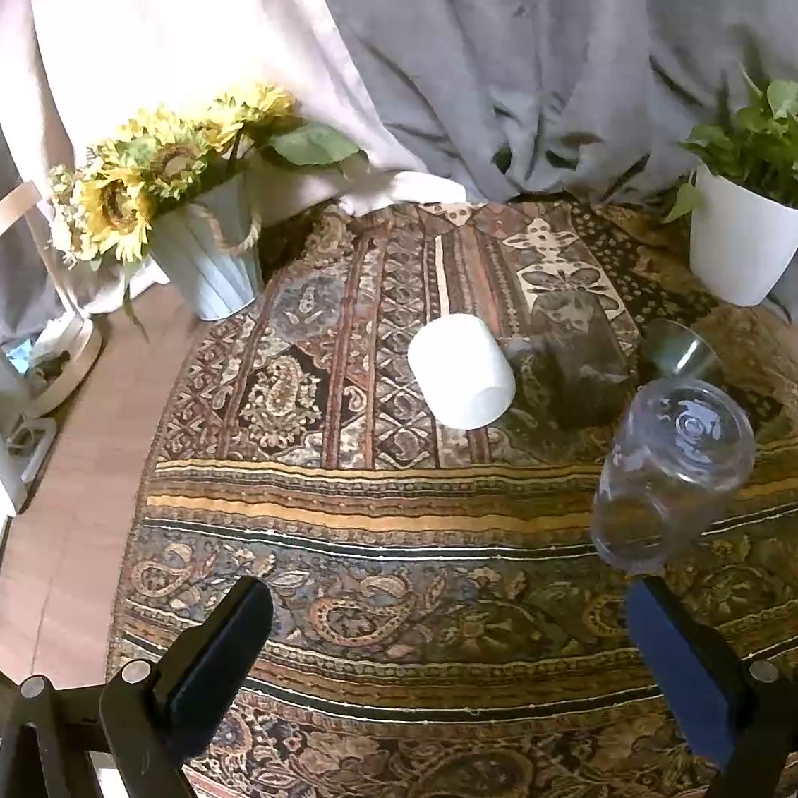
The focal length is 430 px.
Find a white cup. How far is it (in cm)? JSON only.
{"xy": [461, 379], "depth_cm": 28.7}
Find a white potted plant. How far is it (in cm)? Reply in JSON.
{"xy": [747, 239], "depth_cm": 32.6}
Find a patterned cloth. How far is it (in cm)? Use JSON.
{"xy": [384, 514], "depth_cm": 29.3}
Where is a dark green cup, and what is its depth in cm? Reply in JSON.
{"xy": [680, 352], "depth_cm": 29.0}
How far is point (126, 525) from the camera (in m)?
0.30
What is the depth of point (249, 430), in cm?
34.4
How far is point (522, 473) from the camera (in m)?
0.30
